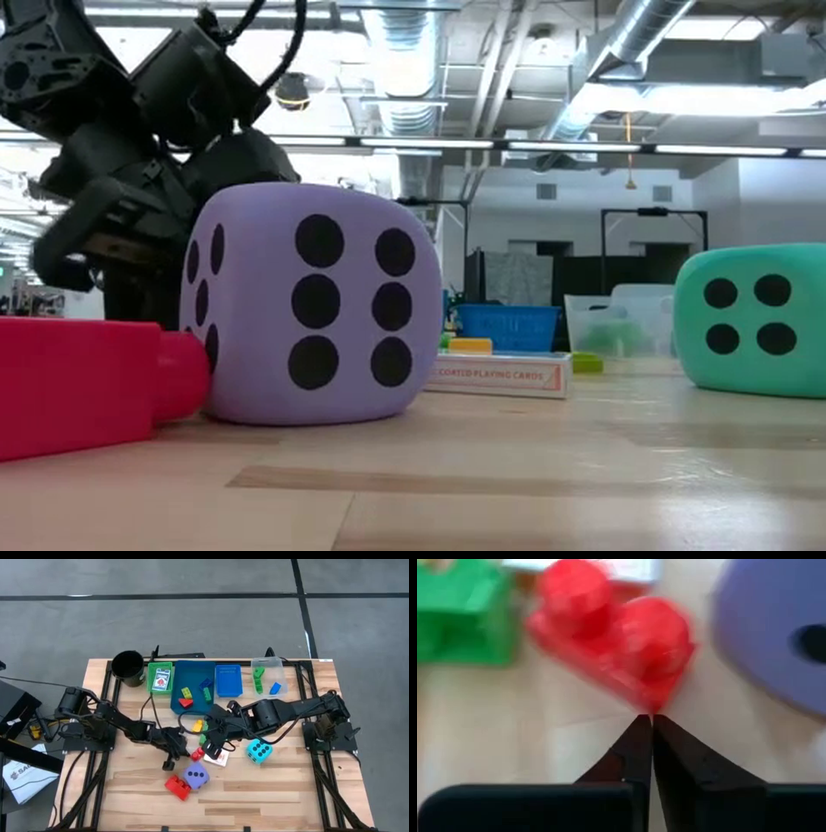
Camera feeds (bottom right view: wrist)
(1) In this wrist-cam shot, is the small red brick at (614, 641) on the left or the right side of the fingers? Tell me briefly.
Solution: Going by the photo, left.
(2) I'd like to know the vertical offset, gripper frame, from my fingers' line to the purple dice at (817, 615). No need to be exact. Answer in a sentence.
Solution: It's 44 mm up.
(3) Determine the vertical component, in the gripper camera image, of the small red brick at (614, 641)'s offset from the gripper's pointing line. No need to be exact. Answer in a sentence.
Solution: The small red brick at (614, 641) is 33 mm up.
